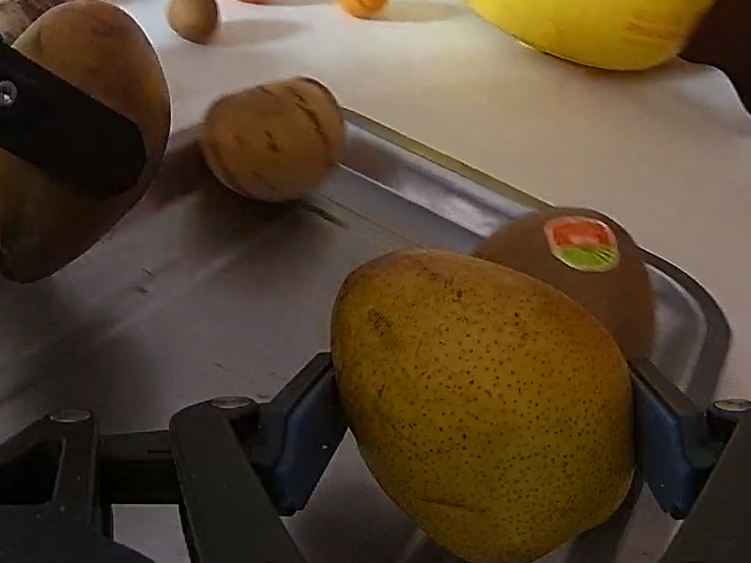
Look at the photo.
Prompt: If this scene were split into depth-ordered layers for compositing, would the layer for the striped melon sit below the layer for the speckled yellow pear?
(A) no
(B) yes
Response: B

Prompt: Drawing a vertical line through the speckled yellow pear, how many of the mango and the speckled yellow pear lie strictly to its right in the picture: one or none?
(A) one
(B) none
Response: B

Prompt: Starting at the middle of the photo, does the path to the mango head towards or away from the right border?
(A) away from
(B) towards
Response: A

Prompt: Counting the striped melon and the speckled yellow pear, how many lie further left in the image than the speckled yellow pear: none or one?
(A) one
(B) none
Response: A

Prompt: Does reaching the mango with the camera take a longer move than reaching the striped melon?
(A) no
(B) yes
Response: A

